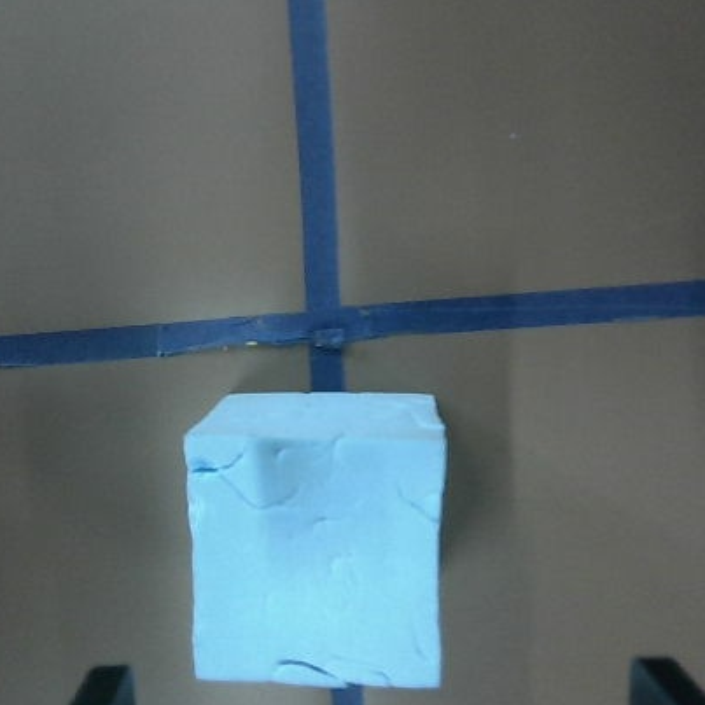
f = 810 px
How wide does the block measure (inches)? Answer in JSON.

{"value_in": 2.2}

